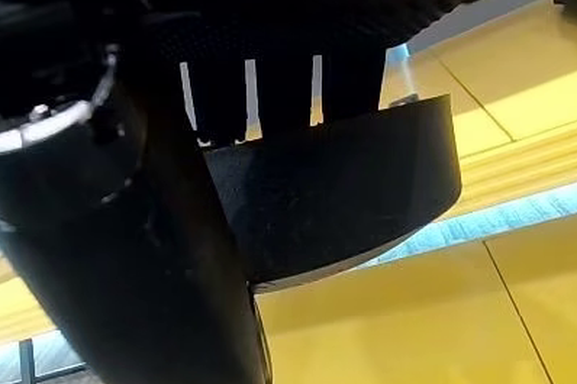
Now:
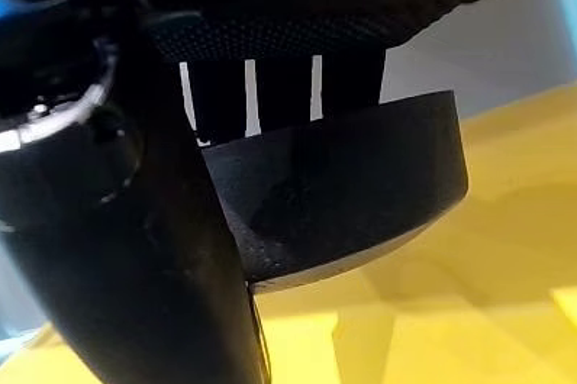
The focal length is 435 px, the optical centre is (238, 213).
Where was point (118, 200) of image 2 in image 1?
on the gripper
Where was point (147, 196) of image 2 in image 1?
on the gripper
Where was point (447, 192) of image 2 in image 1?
on the gripper
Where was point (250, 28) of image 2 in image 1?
on the gripper
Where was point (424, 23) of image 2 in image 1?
on the gripper
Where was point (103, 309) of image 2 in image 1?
on the gripper
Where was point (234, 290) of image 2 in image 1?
on the gripper
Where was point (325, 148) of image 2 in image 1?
on the gripper
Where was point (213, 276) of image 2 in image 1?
on the gripper
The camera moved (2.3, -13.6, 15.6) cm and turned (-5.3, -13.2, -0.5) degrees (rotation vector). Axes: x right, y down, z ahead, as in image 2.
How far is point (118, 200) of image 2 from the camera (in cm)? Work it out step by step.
Same point in image 1: it moves with the camera, so can't triangulate
Depth ≈ 5.6 cm
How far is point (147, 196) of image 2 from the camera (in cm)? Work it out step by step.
Same point in image 1: it moves with the camera, so can't triangulate
Depth ≈ 5.8 cm
